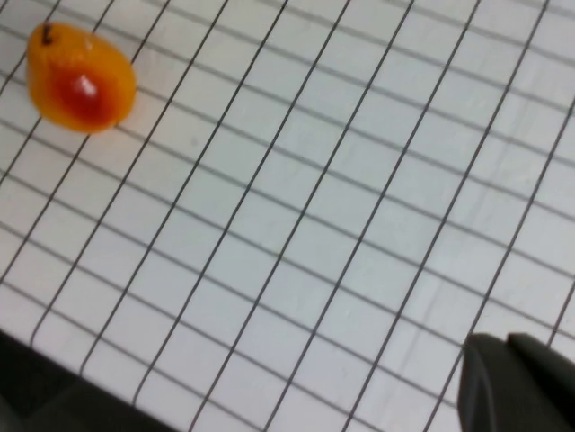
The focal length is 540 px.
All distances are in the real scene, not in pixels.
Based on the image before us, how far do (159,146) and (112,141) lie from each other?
0.143 ft

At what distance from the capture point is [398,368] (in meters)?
0.420

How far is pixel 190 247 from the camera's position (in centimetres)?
46.1

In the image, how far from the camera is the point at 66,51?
1.400 ft

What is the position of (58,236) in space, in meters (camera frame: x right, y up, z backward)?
(-0.193, -0.012, -0.478)

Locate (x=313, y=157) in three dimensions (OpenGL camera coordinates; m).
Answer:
(0.028, 0.055, -0.461)

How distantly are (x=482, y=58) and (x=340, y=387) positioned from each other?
0.294 meters

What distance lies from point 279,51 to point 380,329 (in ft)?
0.835

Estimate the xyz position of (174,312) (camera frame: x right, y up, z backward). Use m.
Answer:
(-0.088, -0.075, -0.452)

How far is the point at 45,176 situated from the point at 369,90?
0.972 feet

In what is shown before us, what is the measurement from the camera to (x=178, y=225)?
1.527ft

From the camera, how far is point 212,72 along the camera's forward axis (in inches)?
19.15

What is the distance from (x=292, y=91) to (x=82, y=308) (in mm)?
259

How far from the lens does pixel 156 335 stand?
451 millimetres

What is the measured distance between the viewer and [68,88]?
435 millimetres

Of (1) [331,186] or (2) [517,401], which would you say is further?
(1) [331,186]

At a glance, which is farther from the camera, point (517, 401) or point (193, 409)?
point (193, 409)

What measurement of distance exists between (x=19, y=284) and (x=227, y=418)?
21.5 centimetres

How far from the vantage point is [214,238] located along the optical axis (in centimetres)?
45.9

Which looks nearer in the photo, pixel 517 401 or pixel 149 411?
pixel 517 401

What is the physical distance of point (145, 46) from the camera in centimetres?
50.1
